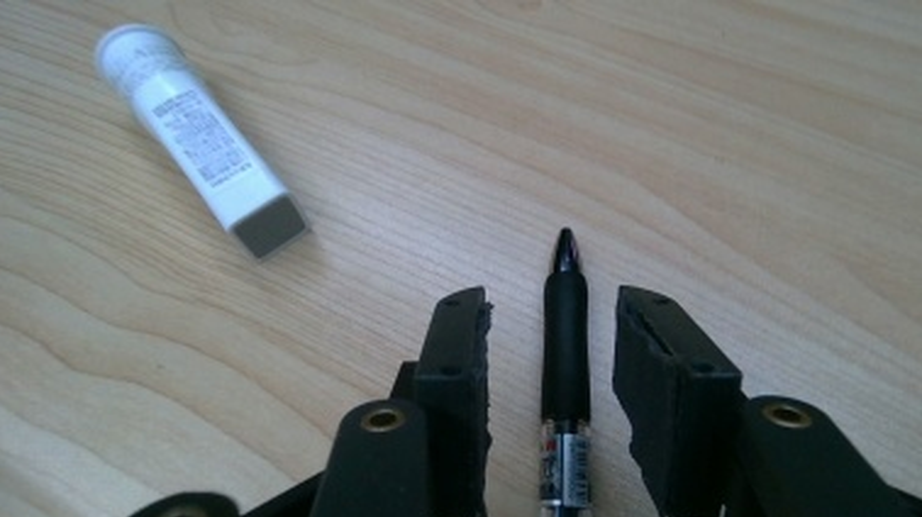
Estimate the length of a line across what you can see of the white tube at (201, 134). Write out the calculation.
Physical span ≈ 1.8 cm
Endpoints: (173, 157), (225, 116)
Apparent span = √((225 - 173)² + (157 - 116)²) = 66 px
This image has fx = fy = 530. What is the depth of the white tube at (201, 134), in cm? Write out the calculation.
Distance = focal length × physical span / apparent span = 530 × 1.8 / 66 = 14.5 cm
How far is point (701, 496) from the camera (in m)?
0.07
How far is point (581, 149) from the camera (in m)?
0.17
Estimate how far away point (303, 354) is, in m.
0.14
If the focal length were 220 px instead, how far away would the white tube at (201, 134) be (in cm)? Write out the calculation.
Distance = focal length × physical span / apparent span = 220 × 1.8 / 66 = 6.0 cm
